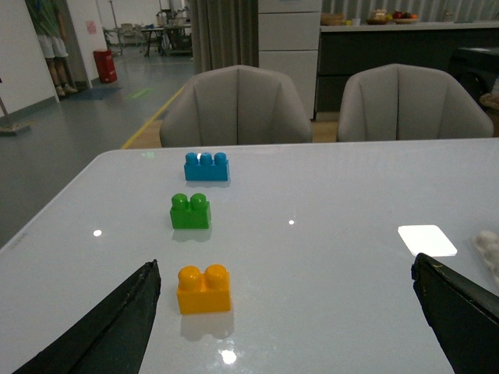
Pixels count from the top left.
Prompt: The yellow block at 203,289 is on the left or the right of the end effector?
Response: left

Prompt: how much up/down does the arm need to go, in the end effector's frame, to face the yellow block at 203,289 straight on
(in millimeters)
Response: down: 220 millimeters

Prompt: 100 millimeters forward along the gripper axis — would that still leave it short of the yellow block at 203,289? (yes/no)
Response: yes

